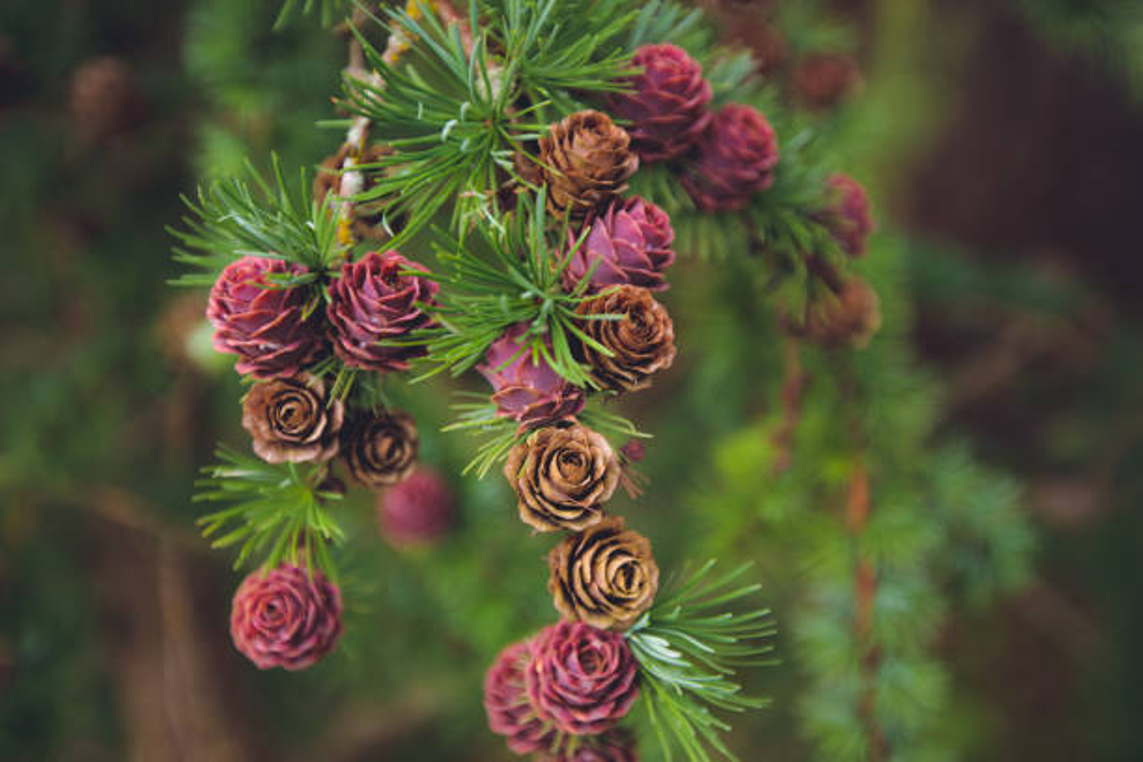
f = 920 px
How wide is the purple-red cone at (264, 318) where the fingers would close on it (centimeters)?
2.2
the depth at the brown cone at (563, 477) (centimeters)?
17.6
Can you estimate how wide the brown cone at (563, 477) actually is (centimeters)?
2.1
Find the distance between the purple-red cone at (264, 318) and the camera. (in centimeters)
18.6
